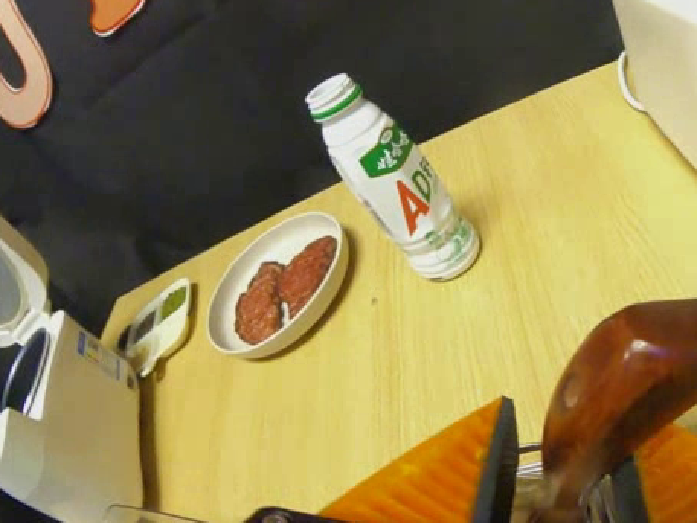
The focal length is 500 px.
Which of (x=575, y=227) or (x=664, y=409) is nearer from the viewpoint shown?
(x=664, y=409)

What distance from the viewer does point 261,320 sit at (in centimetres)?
51.6

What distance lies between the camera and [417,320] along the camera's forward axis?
39.4 centimetres

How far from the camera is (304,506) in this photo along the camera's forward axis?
1.110ft

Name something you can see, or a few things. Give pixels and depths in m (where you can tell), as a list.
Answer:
- wooden spoon (629,395): 0.077 m
- white bottle (391,182): 0.343 m
- open rice cooker (63,427)
- orange mat (430,481): 0.111 m

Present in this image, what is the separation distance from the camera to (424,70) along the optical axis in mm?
589

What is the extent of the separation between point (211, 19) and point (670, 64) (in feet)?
1.889

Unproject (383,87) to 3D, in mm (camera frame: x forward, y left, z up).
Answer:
(617, -35, 257)

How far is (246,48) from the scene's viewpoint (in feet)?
1.988

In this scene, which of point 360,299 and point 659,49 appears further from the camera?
point 360,299

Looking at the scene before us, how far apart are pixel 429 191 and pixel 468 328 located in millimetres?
119

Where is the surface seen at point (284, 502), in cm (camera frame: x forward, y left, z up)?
(35.4, 7.3, -21.6)

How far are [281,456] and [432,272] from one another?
0.735 ft

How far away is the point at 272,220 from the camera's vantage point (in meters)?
0.713

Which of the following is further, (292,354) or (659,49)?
(292,354)

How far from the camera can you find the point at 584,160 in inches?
15.53

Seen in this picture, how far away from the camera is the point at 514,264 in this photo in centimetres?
36.6

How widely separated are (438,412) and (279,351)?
0.211 m
